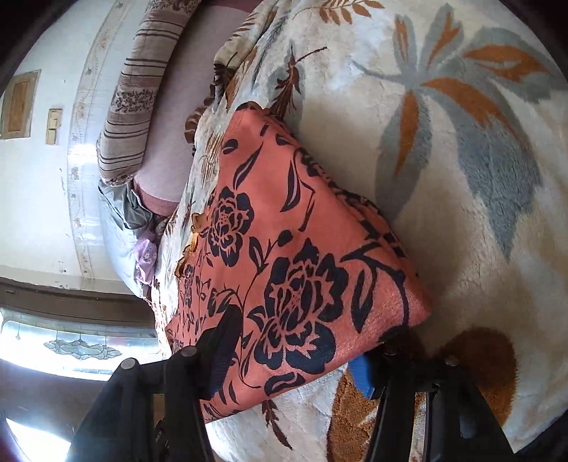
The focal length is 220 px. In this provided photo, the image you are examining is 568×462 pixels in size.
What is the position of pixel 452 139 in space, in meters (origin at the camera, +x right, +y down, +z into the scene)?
(0.071, -0.048, 0.065)

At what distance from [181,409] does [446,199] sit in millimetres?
119

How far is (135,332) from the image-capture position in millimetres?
1048

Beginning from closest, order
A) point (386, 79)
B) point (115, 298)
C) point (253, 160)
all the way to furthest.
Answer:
point (386, 79)
point (253, 160)
point (115, 298)

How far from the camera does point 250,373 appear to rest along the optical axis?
4.87 inches

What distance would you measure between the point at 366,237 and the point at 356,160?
5.8cm

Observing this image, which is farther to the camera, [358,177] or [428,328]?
[358,177]

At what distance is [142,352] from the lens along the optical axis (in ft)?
3.274

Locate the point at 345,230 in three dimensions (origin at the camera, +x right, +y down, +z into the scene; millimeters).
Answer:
(23, -8, 86)

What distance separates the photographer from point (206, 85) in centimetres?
40.1

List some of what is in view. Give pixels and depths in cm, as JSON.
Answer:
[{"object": "garment", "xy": [284, 231], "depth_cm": 12.4}]

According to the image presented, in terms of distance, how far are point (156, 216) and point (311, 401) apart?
2.637 feet

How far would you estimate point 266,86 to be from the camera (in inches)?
8.81

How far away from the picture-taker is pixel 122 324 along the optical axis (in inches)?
40.01

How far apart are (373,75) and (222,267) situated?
0.194 metres

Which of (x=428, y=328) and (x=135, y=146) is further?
(x=135, y=146)

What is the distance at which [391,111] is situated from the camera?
91 mm

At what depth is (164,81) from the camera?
1.221ft
